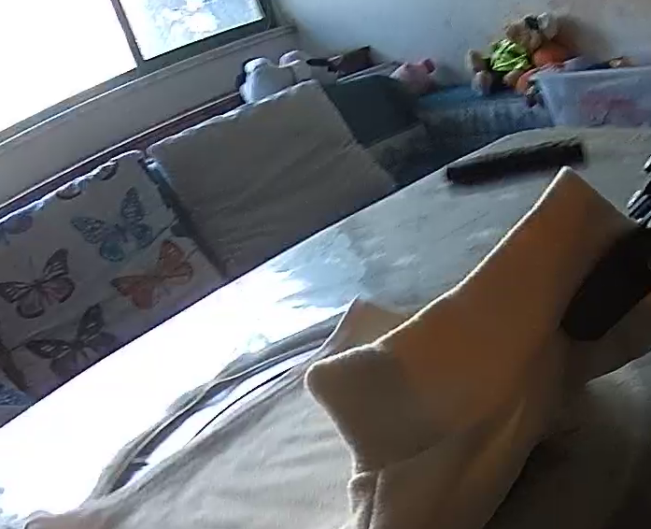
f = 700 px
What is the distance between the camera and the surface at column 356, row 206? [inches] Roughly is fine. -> ~82 in
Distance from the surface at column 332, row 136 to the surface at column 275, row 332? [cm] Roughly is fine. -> ~170 cm
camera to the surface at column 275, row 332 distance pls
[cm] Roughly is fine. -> ~54 cm
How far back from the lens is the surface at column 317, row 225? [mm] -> ~2027 mm
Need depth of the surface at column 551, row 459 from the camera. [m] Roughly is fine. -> ~0.28 m
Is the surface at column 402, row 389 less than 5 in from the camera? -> nope
